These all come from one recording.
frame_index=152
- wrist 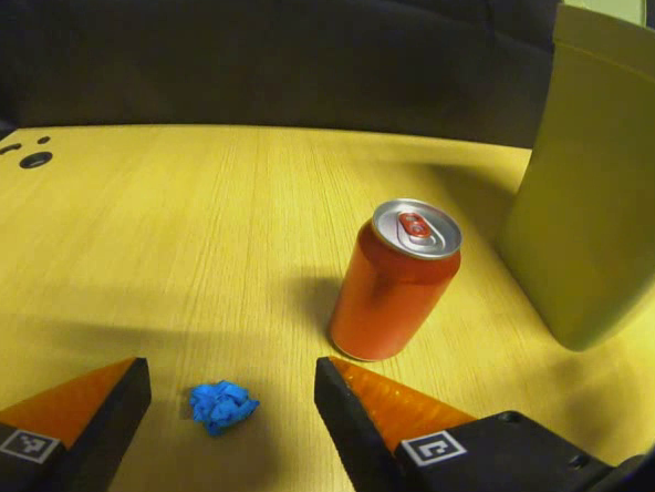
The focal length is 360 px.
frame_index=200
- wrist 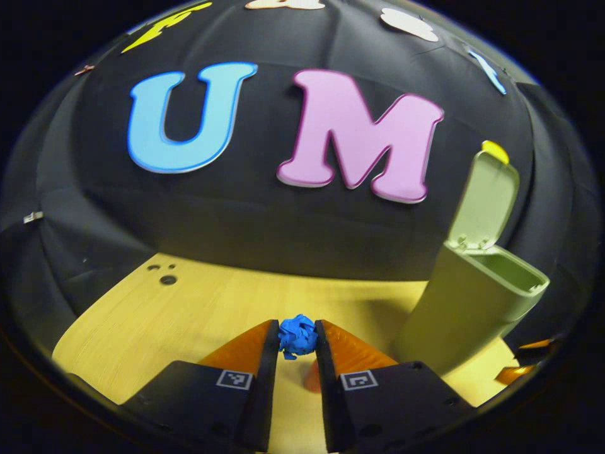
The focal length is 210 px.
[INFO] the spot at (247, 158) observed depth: 16.5 inches
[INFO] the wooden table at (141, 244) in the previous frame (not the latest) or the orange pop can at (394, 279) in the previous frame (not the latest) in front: the orange pop can
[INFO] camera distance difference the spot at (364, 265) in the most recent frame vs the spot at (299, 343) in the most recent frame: 17.9 inches
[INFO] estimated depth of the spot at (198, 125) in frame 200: 14.4 inches
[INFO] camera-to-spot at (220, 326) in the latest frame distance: 14.2 inches
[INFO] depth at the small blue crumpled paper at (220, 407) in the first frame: 6.8 inches
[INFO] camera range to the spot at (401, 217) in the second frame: 18.8 inches
